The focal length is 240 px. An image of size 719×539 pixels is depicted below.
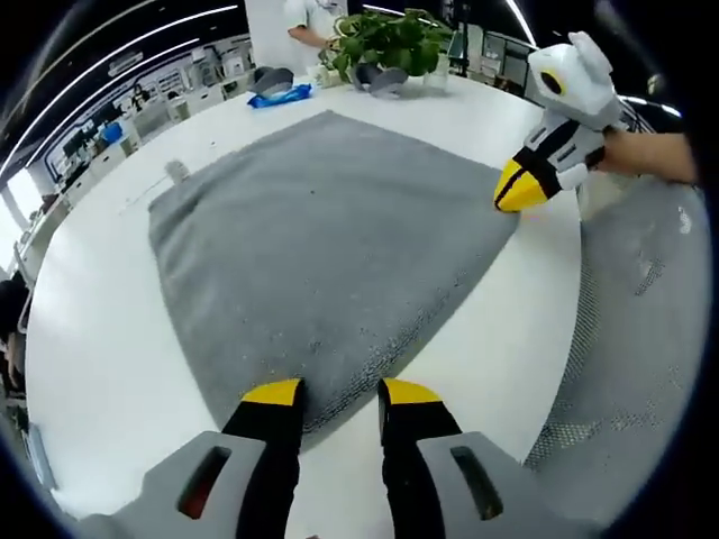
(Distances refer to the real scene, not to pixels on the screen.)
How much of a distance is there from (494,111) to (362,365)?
0.76 m

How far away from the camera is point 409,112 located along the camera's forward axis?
1.273 ft

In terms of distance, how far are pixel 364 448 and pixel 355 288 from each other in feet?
0.33

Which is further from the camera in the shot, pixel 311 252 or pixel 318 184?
pixel 318 184

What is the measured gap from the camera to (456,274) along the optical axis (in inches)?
6.34

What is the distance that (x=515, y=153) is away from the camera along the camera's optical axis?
0.30 metres

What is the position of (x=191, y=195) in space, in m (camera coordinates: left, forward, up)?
(0.207, 0.249, 0.101)

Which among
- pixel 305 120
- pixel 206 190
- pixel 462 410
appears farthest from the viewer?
pixel 305 120

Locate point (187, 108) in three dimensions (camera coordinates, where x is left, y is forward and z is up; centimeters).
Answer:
(165.8, 153.9, 167.9)

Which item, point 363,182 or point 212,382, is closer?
point 212,382

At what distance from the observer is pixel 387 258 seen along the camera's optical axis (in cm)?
17.1

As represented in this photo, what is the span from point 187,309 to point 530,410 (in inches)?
10.08

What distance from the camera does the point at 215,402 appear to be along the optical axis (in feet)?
0.37

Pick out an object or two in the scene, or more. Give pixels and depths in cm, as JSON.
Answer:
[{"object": "grey towel", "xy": [315, 235], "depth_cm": 19.0}]

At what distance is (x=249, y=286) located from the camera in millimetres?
162

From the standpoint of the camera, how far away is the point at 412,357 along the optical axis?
0.428 feet

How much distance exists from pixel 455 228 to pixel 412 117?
316 millimetres

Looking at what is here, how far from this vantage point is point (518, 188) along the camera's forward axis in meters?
0.16
